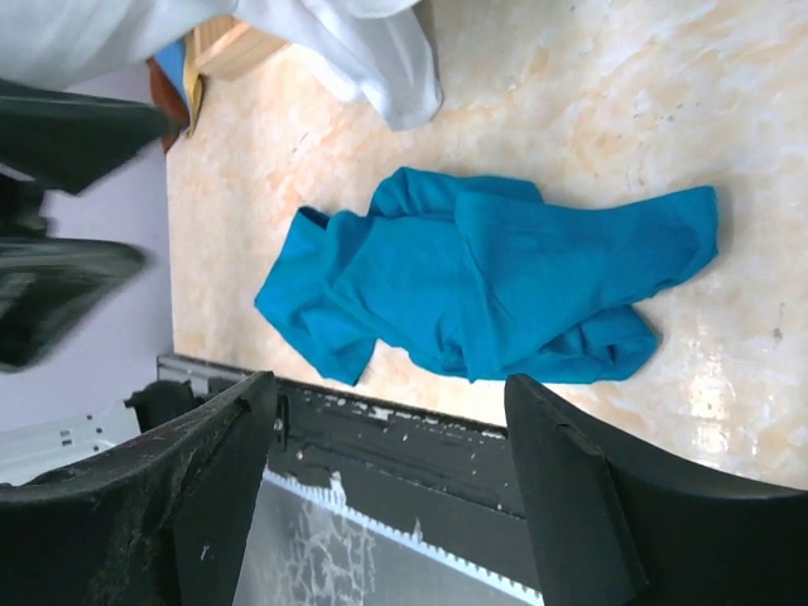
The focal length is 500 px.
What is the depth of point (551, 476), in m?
0.10
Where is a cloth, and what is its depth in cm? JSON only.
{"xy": [495, 283], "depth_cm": 34.0}
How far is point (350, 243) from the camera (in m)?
0.42
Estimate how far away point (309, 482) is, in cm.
57.4
